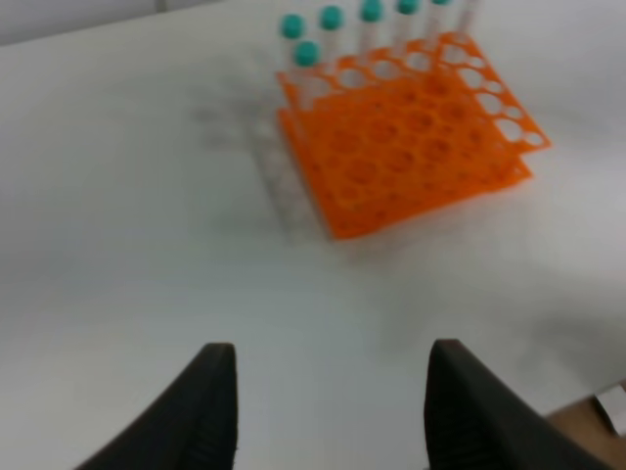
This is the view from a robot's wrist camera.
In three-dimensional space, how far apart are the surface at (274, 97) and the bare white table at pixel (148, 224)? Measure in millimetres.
I get 200 mm.

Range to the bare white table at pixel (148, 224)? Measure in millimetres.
About 527 mm.

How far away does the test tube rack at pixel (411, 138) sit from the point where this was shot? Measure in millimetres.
That's 533 mm.

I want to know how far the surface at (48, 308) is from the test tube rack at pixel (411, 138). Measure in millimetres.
I'd say 336 mm.

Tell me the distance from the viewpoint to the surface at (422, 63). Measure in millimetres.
The surface at (422, 63) sits about 598 mm away.

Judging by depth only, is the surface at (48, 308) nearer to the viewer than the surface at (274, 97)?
Yes

